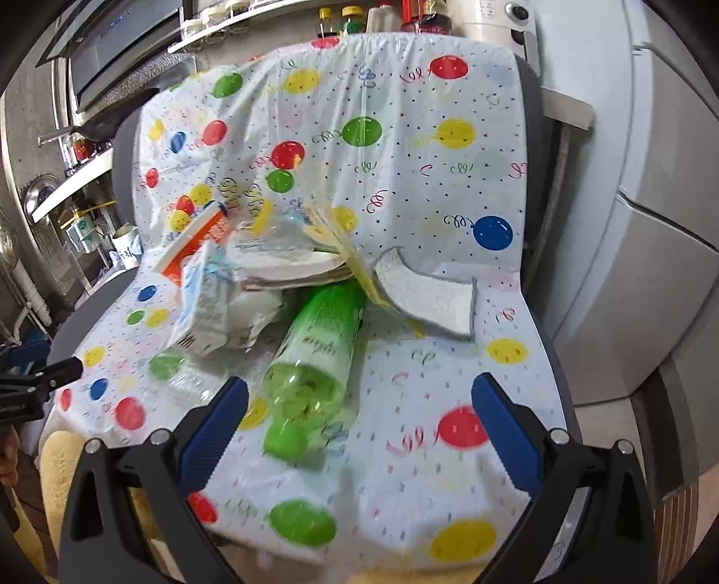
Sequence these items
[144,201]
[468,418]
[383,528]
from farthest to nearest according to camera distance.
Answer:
1. [144,201]
2. [468,418]
3. [383,528]

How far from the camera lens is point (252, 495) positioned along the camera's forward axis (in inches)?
6.75

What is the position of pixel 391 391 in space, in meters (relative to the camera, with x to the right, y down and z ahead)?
(0.029, 0.081, 0.245)

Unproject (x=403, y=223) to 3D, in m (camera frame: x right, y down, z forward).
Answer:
(0.057, -0.104, 0.345)

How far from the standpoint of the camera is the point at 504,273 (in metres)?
0.339

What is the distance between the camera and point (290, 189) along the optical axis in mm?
359

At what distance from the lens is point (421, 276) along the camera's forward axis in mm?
360

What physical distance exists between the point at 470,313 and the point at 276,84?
1.332ft

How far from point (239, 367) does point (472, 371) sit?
235 millimetres

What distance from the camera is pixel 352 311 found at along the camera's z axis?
0.861 ft

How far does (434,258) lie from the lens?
1.159ft

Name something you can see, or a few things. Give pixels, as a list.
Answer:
- grey fridge (651, 224)

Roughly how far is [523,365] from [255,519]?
0.287m

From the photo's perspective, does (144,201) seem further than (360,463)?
Yes

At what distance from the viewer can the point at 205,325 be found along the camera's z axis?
0.216 m

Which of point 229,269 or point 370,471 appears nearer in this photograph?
point 370,471

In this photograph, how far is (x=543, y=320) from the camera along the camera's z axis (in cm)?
54.8

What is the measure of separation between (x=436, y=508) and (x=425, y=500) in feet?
0.038
